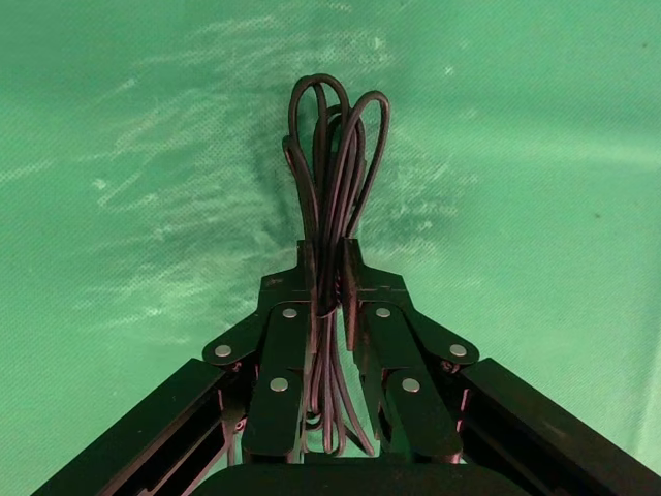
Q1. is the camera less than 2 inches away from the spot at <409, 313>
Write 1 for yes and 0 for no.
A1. 0

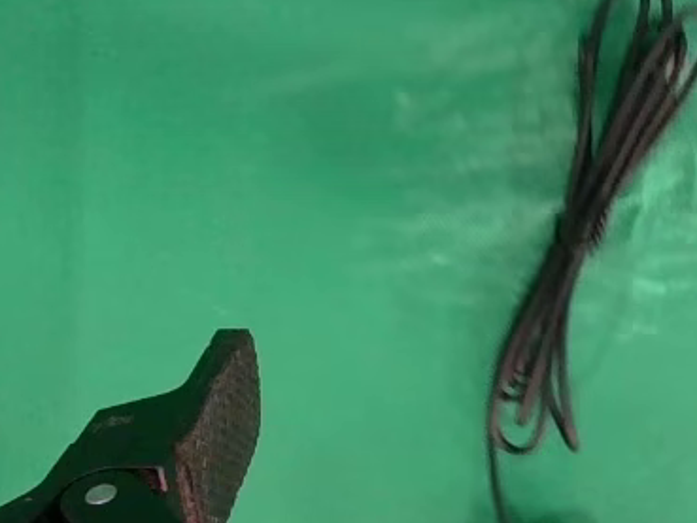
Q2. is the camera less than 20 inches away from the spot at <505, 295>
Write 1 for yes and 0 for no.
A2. 1

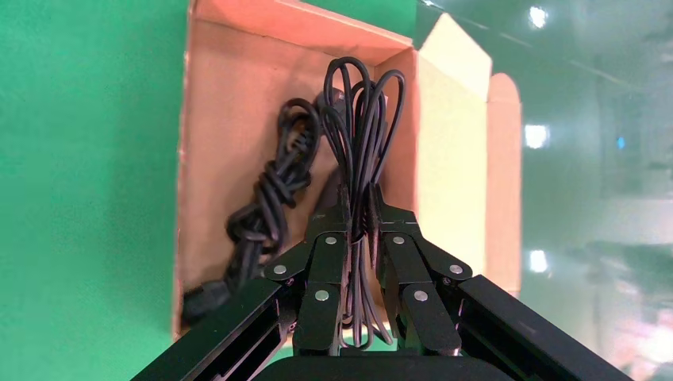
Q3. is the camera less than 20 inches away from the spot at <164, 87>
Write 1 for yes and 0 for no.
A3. 1

